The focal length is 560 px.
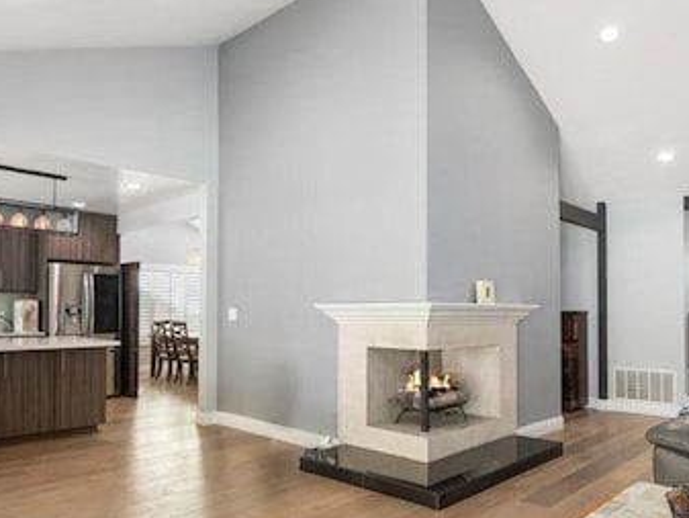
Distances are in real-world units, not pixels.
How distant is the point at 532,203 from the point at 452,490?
9.71ft

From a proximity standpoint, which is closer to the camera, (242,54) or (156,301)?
(242,54)

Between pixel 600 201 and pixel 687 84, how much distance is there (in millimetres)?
2107

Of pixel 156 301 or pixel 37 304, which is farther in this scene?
pixel 156 301

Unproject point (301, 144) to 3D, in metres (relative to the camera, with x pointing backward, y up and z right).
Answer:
(-4.90, 0.95, -0.36)

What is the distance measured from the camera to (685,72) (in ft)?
16.0

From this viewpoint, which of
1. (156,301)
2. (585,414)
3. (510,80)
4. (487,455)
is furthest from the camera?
(156,301)

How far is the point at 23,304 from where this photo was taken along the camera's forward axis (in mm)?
7183

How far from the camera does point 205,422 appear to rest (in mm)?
5440

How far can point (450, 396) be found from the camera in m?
4.30

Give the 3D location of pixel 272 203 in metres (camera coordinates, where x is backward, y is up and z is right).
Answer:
(-5.13, 0.47, -0.64)

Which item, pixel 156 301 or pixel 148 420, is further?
pixel 156 301

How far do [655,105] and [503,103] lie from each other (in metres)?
1.54

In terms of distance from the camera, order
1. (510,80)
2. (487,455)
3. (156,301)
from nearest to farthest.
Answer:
(487,455), (510,80), (156,301)

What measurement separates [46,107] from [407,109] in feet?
9.55

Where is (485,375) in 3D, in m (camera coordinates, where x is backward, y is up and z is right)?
(-4.57, -0.97, 1.16)

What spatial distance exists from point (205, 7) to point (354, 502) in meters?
3.96

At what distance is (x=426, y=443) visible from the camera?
3743 mm

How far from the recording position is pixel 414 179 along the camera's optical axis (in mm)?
4074

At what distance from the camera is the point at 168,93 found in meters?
5.47

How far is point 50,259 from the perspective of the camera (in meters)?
7.10

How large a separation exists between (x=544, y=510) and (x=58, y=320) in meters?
6.14

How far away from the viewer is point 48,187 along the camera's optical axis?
6138mm
